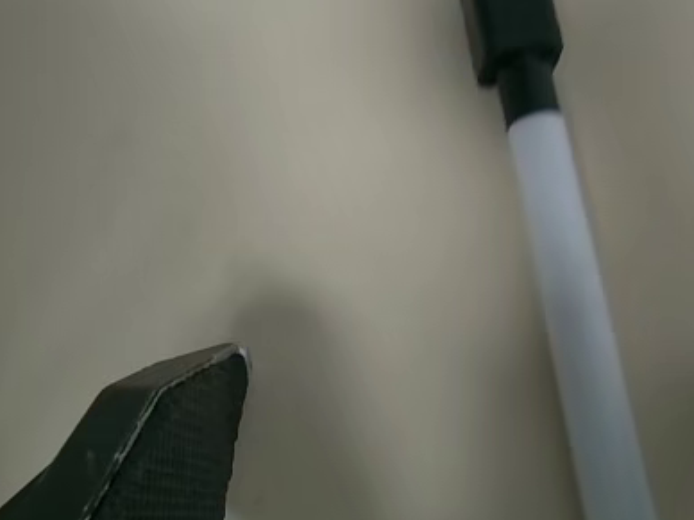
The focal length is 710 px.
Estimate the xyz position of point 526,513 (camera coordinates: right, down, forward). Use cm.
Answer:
(2.6, 3.7, 9.7)

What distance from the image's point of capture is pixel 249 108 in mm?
118

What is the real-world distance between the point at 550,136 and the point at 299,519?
69mm

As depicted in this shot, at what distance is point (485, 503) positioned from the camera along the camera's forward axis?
9.8cm

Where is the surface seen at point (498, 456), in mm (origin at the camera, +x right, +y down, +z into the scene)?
(22, 29, 99)

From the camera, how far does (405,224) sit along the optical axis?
0.360 ft

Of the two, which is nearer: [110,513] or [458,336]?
[110,513]

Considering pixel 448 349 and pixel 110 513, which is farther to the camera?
pixel 448 349

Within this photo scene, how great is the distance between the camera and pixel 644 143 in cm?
11.0

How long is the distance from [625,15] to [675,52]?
1.1cm

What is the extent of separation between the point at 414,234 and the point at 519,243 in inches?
0.64

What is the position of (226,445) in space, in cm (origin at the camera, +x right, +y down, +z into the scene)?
(-1.6, 2.5, 9.5)

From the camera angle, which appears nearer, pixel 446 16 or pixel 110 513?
pixel 110 513

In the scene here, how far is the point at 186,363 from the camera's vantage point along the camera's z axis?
0.301 ft

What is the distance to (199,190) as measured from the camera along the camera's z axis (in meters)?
0.115

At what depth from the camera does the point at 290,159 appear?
4.52 inches

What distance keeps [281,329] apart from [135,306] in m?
0.022

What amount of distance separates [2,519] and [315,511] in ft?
0.148

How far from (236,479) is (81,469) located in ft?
0.122

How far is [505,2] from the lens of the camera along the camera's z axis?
0.368 feet

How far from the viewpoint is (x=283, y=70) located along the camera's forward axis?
0.390ft
